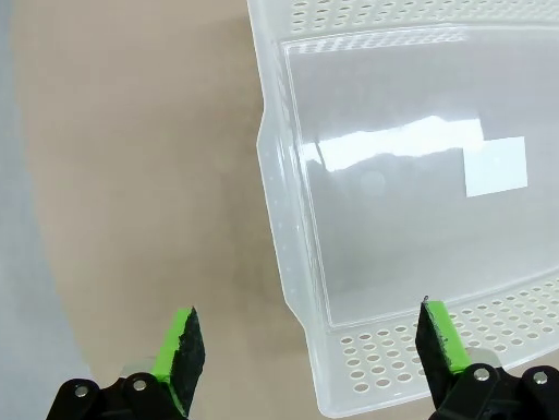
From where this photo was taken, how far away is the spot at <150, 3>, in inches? roughly 8.4 in
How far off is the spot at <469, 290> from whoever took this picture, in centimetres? roughly 24.8 cm
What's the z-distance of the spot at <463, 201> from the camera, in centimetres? roughly 23.7 cm
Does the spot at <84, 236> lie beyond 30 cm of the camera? nope
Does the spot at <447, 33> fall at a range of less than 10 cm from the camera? nope
